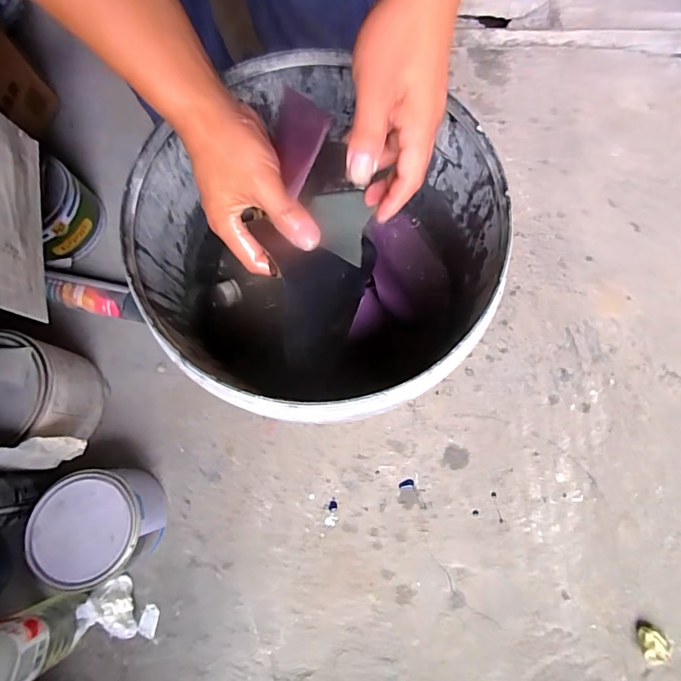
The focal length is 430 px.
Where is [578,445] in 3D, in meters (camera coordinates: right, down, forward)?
(0.367, 0.159, 0.643)

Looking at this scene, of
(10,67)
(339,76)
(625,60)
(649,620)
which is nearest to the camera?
(339,76)

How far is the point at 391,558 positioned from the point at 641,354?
0.51 m

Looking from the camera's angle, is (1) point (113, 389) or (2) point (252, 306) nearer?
(2) point (252, 306)

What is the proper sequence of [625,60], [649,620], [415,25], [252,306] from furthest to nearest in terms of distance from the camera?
[625,60], [649,620], [252,306], [415,25]

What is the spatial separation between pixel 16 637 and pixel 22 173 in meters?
0.53

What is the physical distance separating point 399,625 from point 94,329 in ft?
2.04

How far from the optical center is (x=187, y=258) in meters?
0.44

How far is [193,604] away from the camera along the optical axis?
609mm

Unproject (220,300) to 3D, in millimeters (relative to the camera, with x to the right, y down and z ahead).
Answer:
(-136, -48, 503)

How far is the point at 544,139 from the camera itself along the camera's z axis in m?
0.79

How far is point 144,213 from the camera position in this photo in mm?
361

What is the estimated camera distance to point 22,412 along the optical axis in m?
0.56

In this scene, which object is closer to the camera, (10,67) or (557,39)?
(10,67)

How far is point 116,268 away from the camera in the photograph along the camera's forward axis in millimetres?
752

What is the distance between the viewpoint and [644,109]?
2.605ft

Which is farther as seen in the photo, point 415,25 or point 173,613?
point 173,613

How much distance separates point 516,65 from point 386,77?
31.12 inches

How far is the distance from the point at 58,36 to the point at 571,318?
107.4 centimetres

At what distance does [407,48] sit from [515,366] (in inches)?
20.95

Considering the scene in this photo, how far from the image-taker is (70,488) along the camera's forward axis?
1.876 ft

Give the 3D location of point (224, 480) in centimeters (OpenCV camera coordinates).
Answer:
(-16.6, 20.1, 64.4)

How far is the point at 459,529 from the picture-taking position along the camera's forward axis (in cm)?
62.0
